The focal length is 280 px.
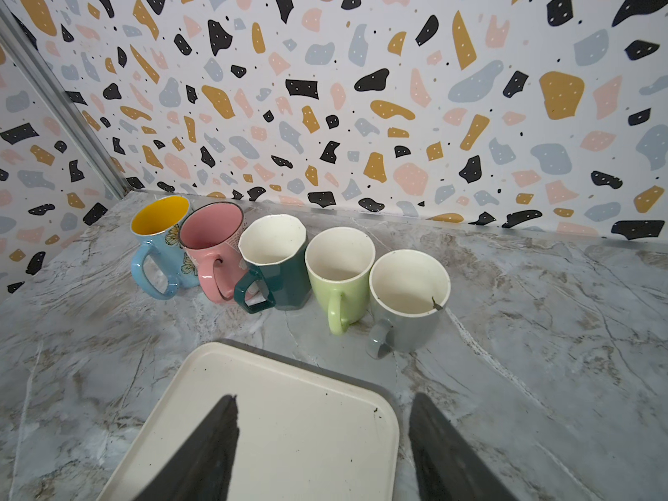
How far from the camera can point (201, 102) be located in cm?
49.3

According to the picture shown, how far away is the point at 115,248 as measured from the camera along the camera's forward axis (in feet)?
1.761

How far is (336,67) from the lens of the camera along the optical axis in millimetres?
402

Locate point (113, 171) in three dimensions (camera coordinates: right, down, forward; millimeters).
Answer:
(-539, -181, 665)

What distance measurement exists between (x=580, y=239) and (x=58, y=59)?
0.956 metres

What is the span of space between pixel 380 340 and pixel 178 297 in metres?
0.338

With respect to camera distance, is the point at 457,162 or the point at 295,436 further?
the point at 457,162

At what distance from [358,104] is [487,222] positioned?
0.958 ft

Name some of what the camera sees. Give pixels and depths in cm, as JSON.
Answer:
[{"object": "grey mug", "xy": [406, 320], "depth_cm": 27.1}, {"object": "tray", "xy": [276, 447], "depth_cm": 29.3}, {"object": "table", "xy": [580, 347], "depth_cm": 33.6}]

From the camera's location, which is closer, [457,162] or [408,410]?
[408,410]

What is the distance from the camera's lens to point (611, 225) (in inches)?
17.59

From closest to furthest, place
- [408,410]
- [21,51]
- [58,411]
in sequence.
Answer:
1. [408,410]
2. [58,411]
3. [21,51]

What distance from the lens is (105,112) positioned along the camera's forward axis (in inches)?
22.18

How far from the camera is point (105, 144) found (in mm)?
627

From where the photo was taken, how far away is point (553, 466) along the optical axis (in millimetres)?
268

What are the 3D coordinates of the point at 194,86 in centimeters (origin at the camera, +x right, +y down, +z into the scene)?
(-24.2, -26.6, 47.5)

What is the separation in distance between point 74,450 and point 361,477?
32.5 cm

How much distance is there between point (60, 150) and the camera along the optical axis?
579 millimetres
